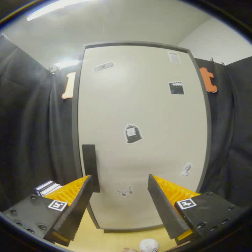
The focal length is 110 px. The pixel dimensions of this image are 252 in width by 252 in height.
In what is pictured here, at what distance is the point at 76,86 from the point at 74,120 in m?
0.105

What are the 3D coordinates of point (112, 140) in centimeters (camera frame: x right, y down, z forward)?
(-3.1, 3.8, 26.6)

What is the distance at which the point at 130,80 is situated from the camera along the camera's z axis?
0.274 metres

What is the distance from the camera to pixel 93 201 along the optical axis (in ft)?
0.844

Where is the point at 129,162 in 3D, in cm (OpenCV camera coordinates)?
(0.8, 10.3, 26.5)

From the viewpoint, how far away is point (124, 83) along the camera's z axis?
0.897 ft

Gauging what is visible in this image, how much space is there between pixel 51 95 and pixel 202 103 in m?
1.051

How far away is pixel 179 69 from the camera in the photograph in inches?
11.02

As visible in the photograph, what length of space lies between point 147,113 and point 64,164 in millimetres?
801

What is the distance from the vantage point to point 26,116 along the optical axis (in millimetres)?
585

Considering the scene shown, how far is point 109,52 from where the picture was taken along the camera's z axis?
0.278 m

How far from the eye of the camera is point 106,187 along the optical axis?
0.857ft

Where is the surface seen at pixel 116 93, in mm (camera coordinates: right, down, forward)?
(-22, -93, 272)

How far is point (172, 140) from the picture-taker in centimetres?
26.9

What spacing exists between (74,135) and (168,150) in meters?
0.241

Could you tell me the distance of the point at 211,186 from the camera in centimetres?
71.6

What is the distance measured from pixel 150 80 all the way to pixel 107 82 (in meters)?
0.112

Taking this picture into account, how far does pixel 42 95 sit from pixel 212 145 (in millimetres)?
1470
